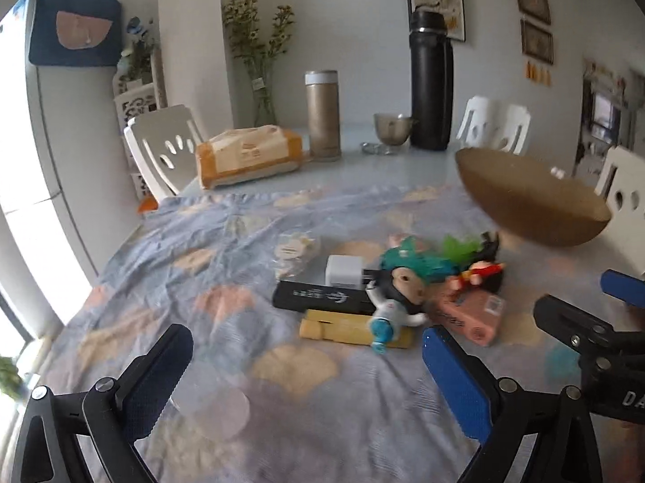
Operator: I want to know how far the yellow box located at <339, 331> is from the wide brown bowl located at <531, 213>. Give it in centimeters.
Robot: roughly 21.8 cm
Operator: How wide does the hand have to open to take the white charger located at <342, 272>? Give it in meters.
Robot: roughly 0.031 m
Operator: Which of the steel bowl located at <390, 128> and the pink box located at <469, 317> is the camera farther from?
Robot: the steel bowl
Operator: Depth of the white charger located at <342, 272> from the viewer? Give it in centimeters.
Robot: roughly 21.8 cm
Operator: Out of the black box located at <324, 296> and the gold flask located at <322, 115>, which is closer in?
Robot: the black box
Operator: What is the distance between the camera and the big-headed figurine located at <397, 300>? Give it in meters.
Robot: roughly 0.180 m
